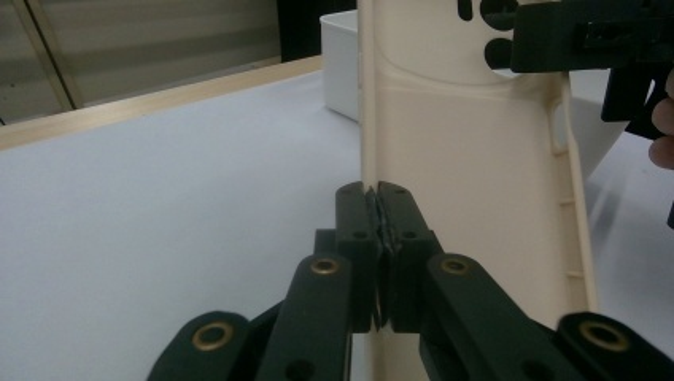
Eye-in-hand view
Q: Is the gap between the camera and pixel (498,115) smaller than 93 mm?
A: No
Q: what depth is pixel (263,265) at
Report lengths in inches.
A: Pixel (263,265) sits about 8.5 in away.
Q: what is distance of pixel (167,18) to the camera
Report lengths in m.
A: I'd say 1.325 m.
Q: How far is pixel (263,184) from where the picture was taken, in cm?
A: I'd say 28.0 cm.
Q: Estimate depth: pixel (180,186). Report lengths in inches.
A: Approximately 10.7 in.
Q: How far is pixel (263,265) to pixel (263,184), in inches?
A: Approximately 3.3 in.
